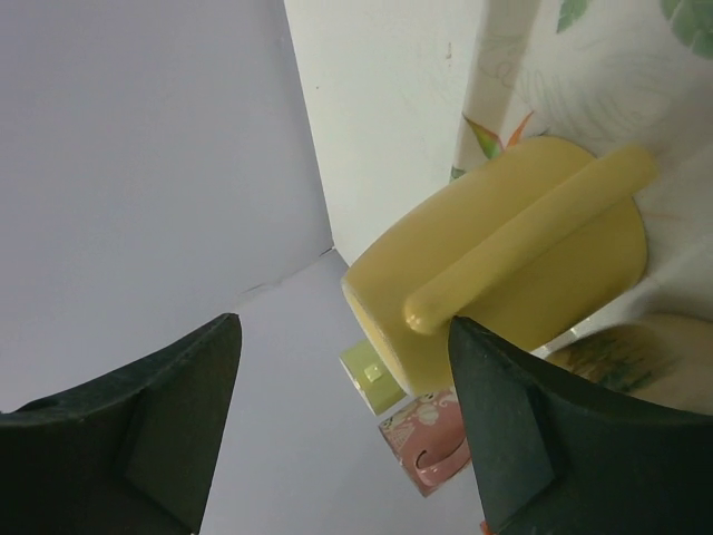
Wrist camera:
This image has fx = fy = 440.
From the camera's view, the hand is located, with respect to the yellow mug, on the left.
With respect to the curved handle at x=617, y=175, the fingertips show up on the left side of the frame.
